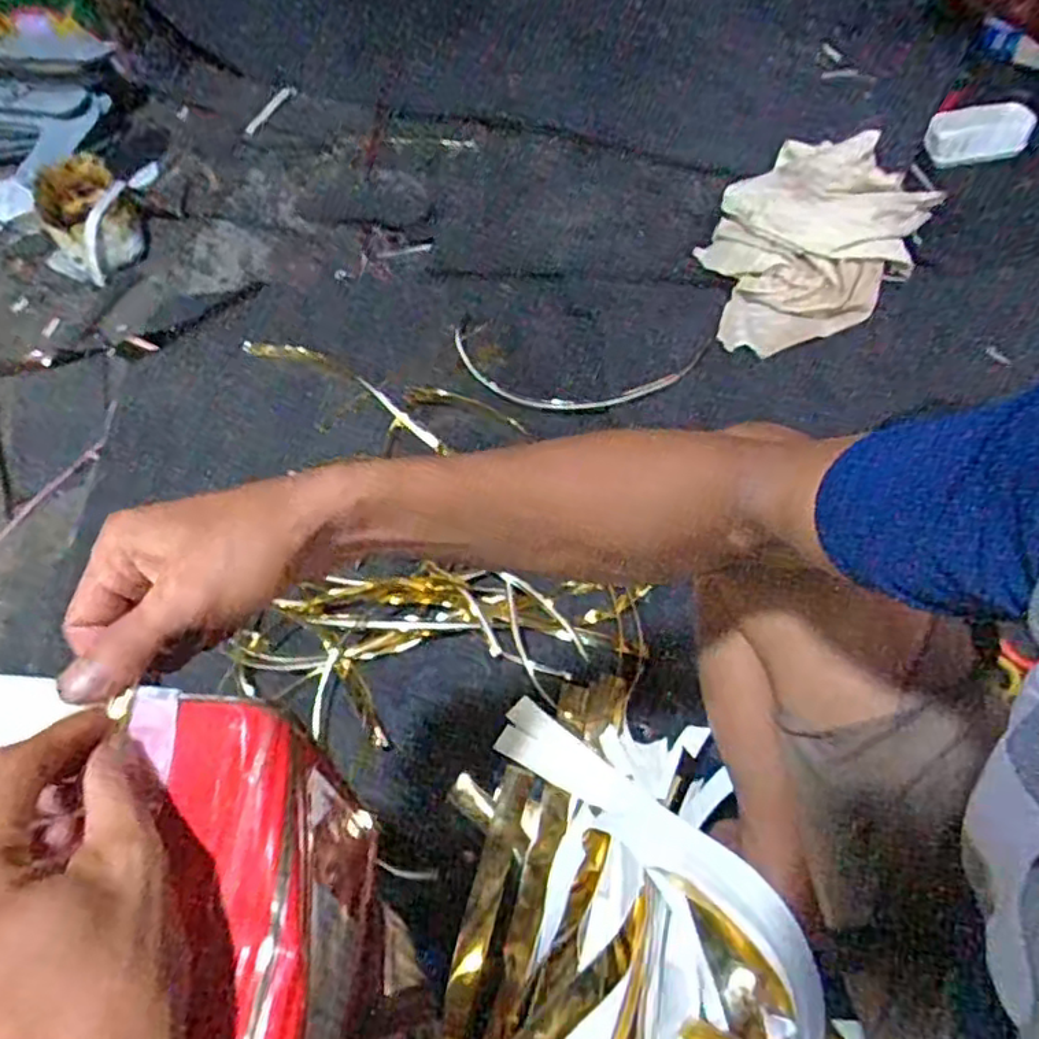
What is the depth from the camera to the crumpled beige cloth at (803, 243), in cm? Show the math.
Opposite edges: (726, 351), (902, 176)
Actual span across the line of sight ≈ 32.5 cm
Span in pixels = √((902 − 726)² + (351 − 176)²) = 248 px
Focal length ≈ 780 px
Distance = focal length × actual span ÷ span in pixels = 780 × 32.5 ÷ 248 = 102.2 cm
